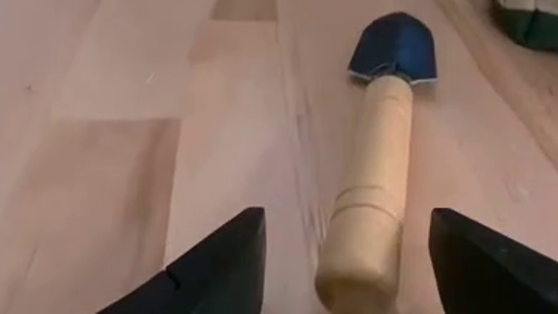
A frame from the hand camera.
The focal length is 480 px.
Centering the tool tip on the trowel handle at column 358, row 260 calls for a sideways translation of 0.1 centimetres left.
Measured in the wrist cam image, the trowel handle at column 358, row 260's vertical distance from the end effector's aim line is 0.2 centimetres down.
